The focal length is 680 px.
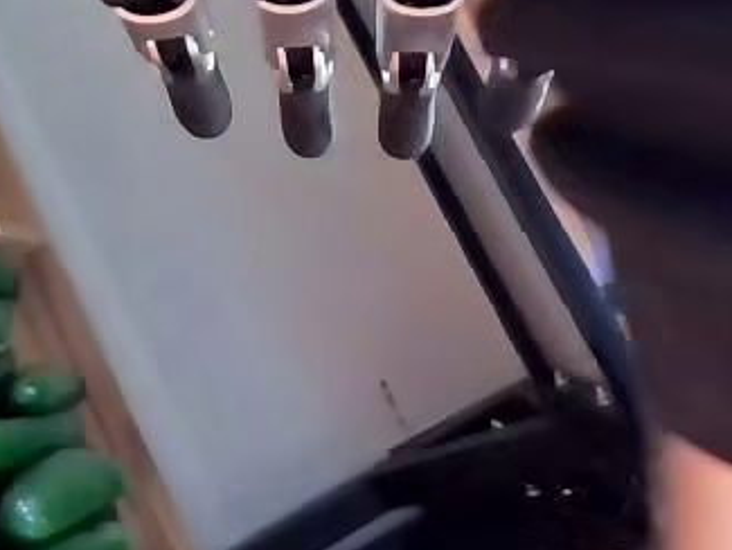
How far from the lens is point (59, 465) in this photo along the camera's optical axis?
1.481 ft

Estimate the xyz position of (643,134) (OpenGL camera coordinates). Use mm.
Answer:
(24, 12, -61)

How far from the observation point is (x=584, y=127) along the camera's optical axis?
6.5 cm

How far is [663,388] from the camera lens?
7.6cm

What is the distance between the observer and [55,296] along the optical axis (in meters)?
0.62

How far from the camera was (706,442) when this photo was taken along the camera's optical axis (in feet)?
0.25

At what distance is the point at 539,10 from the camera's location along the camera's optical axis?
0.203 ft

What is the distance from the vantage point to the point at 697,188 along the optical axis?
2.37 inches

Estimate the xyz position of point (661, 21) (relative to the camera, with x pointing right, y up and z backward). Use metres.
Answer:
(0.023, 0.020, -0.054)

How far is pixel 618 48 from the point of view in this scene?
5.8cm

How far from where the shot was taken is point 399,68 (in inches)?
6.47
